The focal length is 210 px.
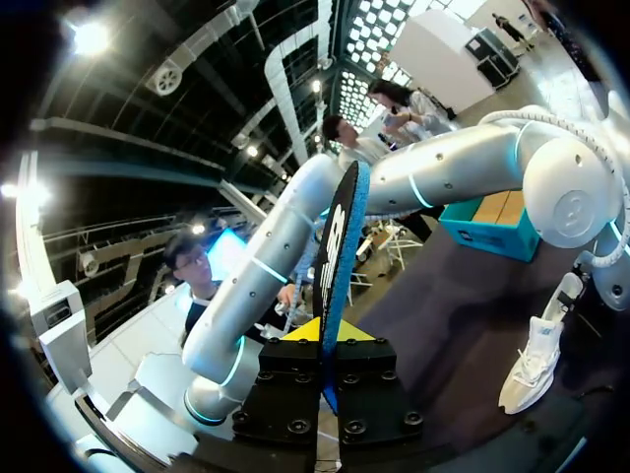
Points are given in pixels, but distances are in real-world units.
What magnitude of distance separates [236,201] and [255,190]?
1.268m

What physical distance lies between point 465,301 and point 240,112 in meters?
5.572

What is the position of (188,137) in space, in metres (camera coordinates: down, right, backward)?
(-2.366, -3.168, -3.447)

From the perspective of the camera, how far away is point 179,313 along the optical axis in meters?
2.264

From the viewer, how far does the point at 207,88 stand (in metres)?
2.802

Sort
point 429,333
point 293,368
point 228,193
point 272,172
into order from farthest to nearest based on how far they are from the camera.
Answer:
point 272,172, point 228,193, point 429,333, point 293,368

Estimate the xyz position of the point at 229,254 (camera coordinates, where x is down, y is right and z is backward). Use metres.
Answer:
(0.118, -0.944, -1.820)

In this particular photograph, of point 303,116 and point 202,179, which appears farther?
point 303,116

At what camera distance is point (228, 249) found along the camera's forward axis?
182.2cm

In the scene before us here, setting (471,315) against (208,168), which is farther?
(208,168)

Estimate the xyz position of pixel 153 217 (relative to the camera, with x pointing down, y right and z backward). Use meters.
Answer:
(-0.641, -4.498, -3.866)

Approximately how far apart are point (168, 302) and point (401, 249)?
11.366 ft

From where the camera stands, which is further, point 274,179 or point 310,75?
point 274,179

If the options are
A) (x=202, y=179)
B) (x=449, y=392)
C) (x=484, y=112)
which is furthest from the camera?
(x=202, y=179)

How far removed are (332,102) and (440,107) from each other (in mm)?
3755

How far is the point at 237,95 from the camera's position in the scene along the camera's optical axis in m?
3.555

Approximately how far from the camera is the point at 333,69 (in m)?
4.881

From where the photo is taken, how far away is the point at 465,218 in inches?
27.83

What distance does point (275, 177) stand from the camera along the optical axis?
728.1 cm

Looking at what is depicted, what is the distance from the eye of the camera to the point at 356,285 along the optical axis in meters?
3.248

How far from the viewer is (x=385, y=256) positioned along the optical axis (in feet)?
10.204

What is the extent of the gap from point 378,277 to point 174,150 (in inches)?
192.37

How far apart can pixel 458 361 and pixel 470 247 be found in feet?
1.369
